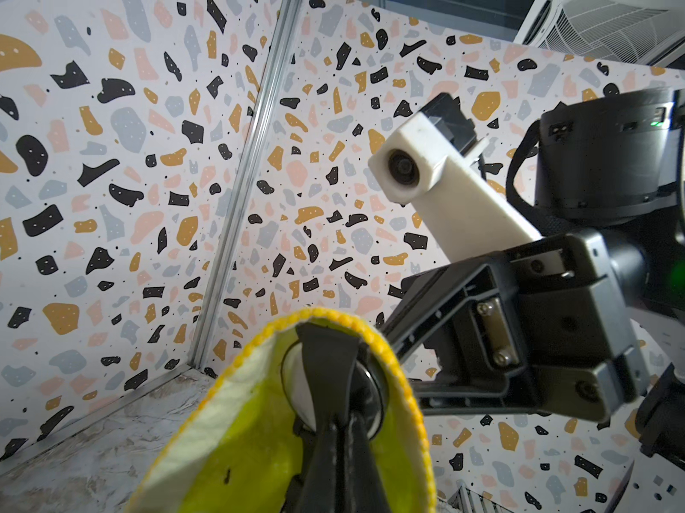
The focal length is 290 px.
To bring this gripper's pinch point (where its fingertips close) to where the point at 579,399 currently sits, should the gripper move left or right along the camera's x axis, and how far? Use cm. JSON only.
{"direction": "right", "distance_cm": 9.3}

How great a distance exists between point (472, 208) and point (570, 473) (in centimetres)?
80.3

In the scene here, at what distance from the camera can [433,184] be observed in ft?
0.470

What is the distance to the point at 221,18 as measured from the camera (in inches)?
21.02

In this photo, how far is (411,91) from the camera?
26.07 inches

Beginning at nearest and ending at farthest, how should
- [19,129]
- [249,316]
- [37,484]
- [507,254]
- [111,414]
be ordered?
[507,254] → [19,129] → [37,484] → [111,414] → [249,316]

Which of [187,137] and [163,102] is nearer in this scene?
[163,102]

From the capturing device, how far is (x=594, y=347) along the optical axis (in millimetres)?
111

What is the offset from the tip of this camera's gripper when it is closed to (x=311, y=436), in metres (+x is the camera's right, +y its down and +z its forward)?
(-0.010, 0.009, 0.010)

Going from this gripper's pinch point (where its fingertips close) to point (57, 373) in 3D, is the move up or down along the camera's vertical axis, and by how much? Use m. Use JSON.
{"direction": "down", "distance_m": 0.119}

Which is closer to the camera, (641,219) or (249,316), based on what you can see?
(641,219)

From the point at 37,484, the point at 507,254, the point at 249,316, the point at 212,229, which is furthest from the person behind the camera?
the point at 249,316

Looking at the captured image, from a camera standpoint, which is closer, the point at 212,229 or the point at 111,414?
the point at 111,414

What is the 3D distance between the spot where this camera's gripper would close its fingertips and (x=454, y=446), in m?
0.736

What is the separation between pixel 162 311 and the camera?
24.15 inches

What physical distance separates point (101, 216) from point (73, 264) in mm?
77

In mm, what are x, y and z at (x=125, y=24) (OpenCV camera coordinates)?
(-294, -295, 395)

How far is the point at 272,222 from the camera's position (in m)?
0.730

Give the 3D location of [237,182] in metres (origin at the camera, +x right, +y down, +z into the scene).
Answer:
(-0.259, -0.168, 0.708)

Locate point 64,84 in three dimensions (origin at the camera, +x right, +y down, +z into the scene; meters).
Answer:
(-0.339, -0.198, 0.352)

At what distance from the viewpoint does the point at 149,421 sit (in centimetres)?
51.1

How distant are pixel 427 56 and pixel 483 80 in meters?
0.131

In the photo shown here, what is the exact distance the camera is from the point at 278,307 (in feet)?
2.411

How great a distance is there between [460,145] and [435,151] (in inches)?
0.83

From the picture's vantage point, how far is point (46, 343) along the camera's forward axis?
41.0cm

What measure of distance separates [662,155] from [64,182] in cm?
58.2

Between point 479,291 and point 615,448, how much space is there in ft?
2.602
